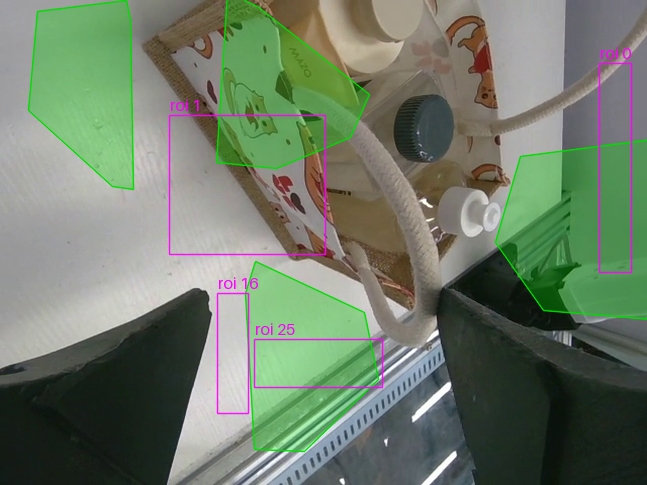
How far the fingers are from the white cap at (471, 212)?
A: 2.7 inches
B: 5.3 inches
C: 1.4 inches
B

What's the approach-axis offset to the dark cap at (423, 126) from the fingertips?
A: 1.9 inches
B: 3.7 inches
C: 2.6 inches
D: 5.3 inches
B

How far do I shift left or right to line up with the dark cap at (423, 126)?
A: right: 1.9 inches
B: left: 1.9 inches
A

